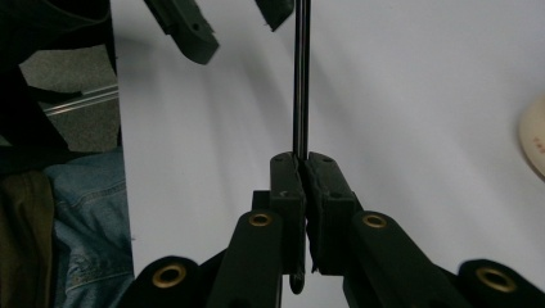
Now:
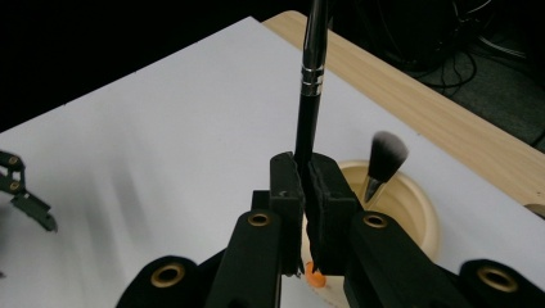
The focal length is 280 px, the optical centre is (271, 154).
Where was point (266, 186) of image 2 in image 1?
[459, 61]
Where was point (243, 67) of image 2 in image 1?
out of view
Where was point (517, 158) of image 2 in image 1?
out of view
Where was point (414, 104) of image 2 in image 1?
out of view
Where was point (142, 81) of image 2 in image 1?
out of view
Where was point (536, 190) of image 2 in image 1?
out of view
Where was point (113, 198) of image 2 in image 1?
[257, 38]
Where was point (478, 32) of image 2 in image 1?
out of view
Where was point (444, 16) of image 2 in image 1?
out of view
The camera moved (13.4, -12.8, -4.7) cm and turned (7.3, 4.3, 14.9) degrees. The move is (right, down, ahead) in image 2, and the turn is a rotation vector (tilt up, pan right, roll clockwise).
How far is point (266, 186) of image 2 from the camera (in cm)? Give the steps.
Match in image 1: (459, 61)
Lens distortion: small
Without the rotation = (459, 61) rotated by (-7.3, -4.3, -14.9) degrees = (400, 63)
Disparity in x = 400 - 266 = 134 px
Pixels from centre = 400 - 271 = 129 px
Depth = (focal length * move right - pixels from centre * move ahead) / disparity = (280 * 13.4 - 129 * (-4.7)) / 134 = (3752 - (-606.3)) / 134 = 4358.3 / 134 = 32.5 cm
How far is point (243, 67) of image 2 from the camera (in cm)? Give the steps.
Match in image 1: out of view, so can't triangulate
Estimated depth: about 45.9 cm
